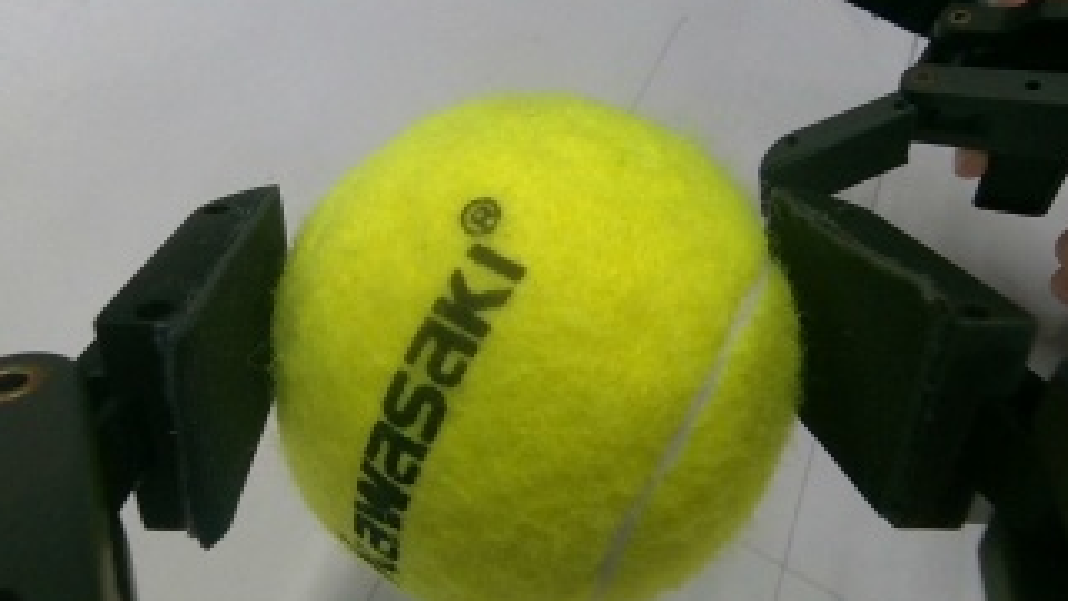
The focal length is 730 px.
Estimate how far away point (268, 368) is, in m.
0.091
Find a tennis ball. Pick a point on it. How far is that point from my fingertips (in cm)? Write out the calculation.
Where the fingertips would meet: pixel (508, 269), depth ≈ 10.8 cm
Tennis ball: pixel (539, 358), depth ≈ 6.1 cm
Forward = object depth − fingertip depth = 6.1 − 10.8 = -4.7 cm
Right of the fingertips ≈ 0.0 cm
Down from the fingertips ≈ 0.9 cm
Distance = √(forward² + right² + down²) = √((-4.7)² + 0.0² + 0.9²) = 4.8 cm
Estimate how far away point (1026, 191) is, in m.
0.190
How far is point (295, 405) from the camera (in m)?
0.073
